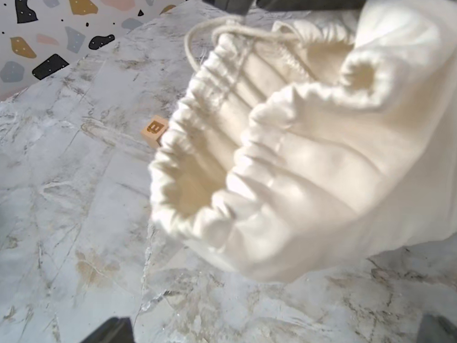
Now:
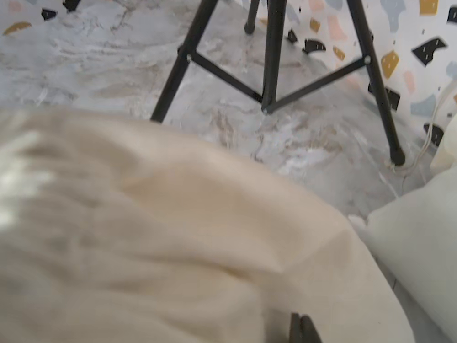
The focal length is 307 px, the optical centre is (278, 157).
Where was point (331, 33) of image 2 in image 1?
out of view
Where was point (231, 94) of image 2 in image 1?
hidden
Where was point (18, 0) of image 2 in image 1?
out of view
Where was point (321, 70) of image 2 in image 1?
out of view
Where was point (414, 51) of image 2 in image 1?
out of view
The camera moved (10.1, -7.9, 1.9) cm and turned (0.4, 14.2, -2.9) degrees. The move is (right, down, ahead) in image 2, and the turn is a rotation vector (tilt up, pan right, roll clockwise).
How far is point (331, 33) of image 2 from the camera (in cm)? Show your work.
Match in image 1: out of view, so can't triangulate
Depth ≈ 50.3 cm
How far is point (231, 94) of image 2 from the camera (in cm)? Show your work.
Match in image 1: hidden, so can't triangulate
Depth ≈ 46.1 cm
